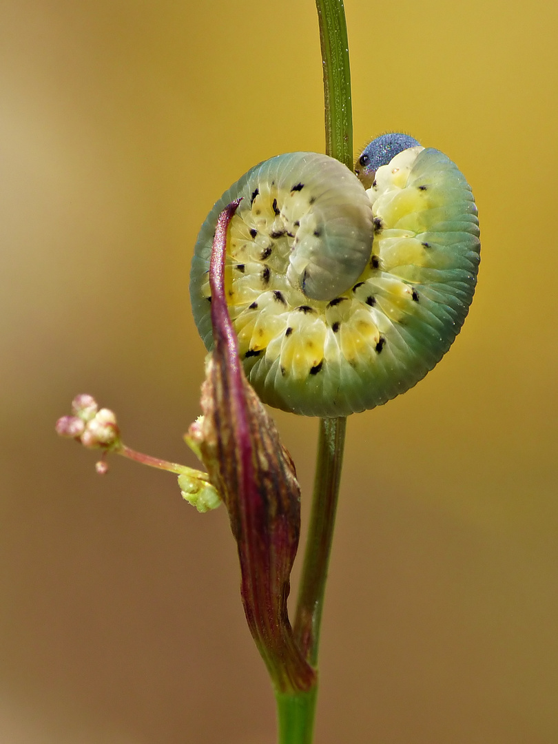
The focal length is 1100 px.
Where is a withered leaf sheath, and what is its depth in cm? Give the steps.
Position in the image: (253, 486)
Edge pixels: (224, 211), (287, 690)
Size in the image = sqrt((287 - 224)^2 + (690 - 211)^2) = 483 px
True size: about 2.7 cm
Depth = focal length * true size / size in the image = 1100 * 2.7 / 483 = 6.1 cm
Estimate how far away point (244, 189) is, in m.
0.065
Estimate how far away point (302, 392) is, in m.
0.064
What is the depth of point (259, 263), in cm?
6.5
